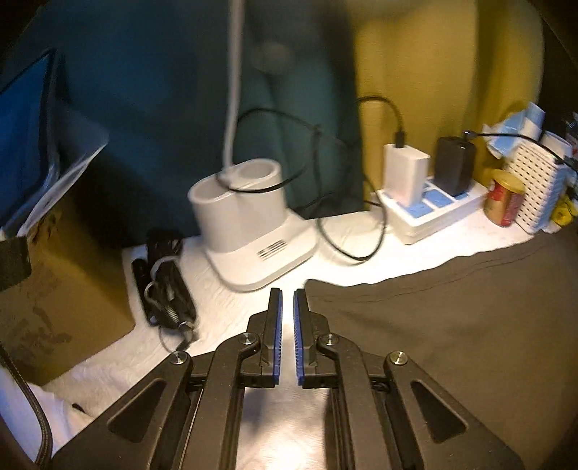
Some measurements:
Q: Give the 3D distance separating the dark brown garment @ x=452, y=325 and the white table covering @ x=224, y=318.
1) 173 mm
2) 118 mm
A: 1
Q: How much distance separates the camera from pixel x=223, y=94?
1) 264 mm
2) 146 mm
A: 2
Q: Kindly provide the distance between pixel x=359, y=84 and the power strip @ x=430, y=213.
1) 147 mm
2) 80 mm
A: 1
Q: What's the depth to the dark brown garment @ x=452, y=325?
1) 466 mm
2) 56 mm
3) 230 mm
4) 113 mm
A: 4
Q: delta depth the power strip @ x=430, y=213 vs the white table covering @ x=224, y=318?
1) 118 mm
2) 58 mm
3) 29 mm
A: 3
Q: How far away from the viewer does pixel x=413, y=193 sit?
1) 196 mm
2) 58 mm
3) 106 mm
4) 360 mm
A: 1
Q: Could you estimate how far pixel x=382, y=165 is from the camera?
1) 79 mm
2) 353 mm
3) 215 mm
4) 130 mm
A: 3
